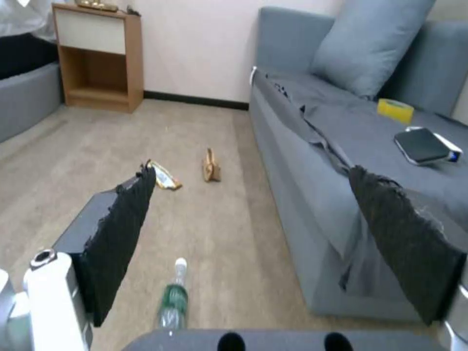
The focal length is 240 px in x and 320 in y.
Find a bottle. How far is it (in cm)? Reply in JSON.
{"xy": [172, 302], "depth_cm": 52.0}
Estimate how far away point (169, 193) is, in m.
0.94
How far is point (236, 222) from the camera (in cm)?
85.9
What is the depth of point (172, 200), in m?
0.91
